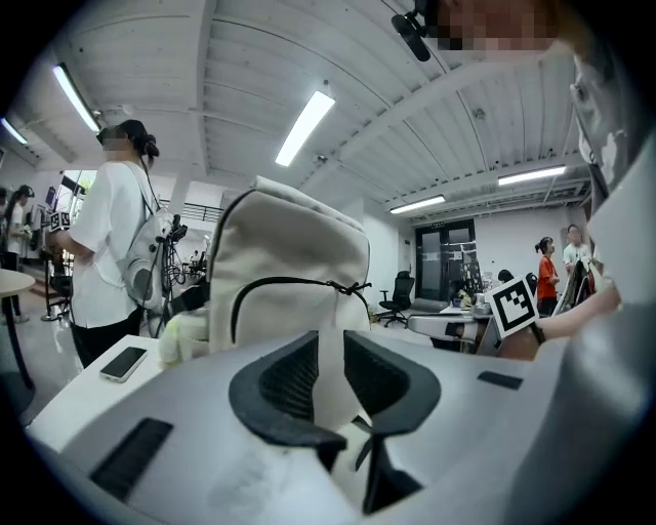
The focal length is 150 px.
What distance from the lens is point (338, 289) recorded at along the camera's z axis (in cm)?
26.4

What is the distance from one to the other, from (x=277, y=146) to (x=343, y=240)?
259.6 cm

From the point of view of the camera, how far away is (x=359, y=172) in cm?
267.6

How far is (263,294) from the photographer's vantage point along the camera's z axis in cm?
18.7

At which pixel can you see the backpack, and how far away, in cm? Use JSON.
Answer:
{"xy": [292, 267], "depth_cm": 24.6}

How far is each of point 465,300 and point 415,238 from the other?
3.889m

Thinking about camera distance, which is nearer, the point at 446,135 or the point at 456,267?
the point at 446,135

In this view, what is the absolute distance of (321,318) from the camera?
22.3cm

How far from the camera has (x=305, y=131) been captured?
1.362 metres

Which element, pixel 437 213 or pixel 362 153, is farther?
pixel 437 213

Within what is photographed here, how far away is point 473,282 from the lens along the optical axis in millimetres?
988

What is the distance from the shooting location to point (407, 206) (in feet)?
9.591

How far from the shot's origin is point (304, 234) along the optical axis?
245 mm

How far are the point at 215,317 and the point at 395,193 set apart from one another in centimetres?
387.9

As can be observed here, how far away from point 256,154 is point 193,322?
2933 millimetres

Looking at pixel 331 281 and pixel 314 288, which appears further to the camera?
pixel 331 281

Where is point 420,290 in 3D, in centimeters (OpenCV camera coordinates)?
(279.7, 100.8, 430.2)

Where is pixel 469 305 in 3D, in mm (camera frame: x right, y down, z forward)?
(1288, 434, 1101)
